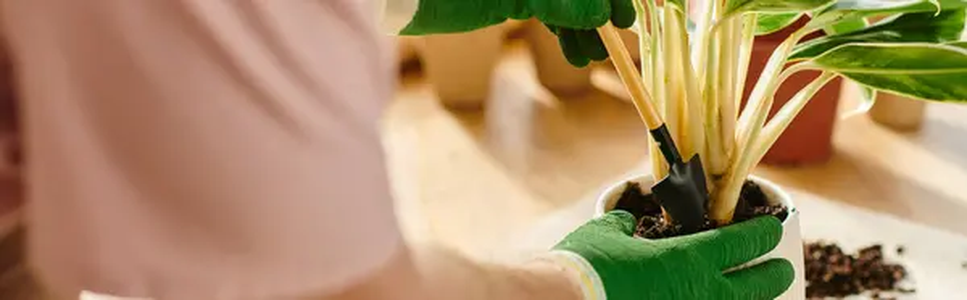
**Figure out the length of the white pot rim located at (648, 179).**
Probably 0.16 m.

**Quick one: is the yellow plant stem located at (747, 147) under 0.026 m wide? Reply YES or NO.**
YES

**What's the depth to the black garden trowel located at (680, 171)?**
Looks like 1.35 m.

